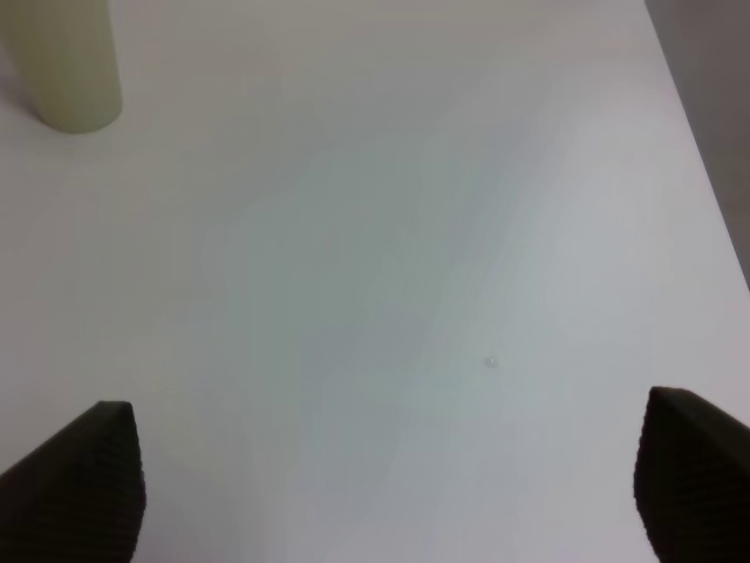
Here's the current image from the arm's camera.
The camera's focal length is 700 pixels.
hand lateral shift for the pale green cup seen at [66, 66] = 18 cm to the left
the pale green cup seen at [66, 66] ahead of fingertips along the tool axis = 34 cm
